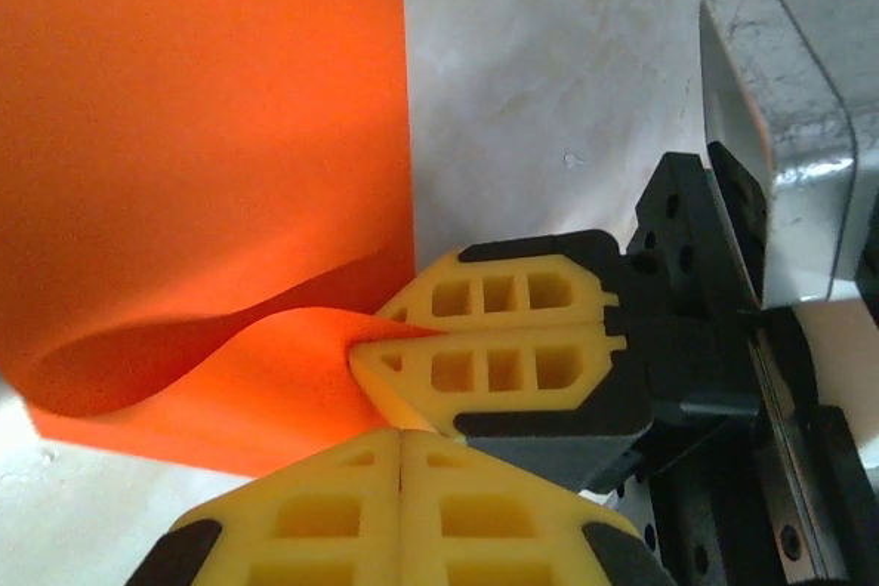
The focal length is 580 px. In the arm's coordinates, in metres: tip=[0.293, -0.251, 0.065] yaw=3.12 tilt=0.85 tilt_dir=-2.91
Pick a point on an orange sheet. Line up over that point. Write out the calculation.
Orange sheet: at (170, 108)
Where the gripper would land: (230, 364)
Gap right in the picture ≈ -0.008 m
Gap up in the picture ≈ 0.054 m
Picture right, in the arm's axes = (cos(yaw), sin(yaw)) = (cos(3.12), sin(3.12)) = (-1.000, 0.022)
Picture up, in the arm's axes = (-sin(yaw), cos(yaw)) = (-0.022, -1.000)
Move = gap right × picture right + gap up × picture up = -0.008 × (-1.000, 0.022) + 0.054 × (-0.022, -1.000) = (0.007, -0.054) m
New position = tip + move = (0.293, -0.251) + (0.007, -0.054) = (0.300, -0.305) m
Length of the move = √(0.007² + (-0.054)²) = 0.054 m
Lined up before the move (within 0.02 m)? 0.054 ≥ 0.02, so no
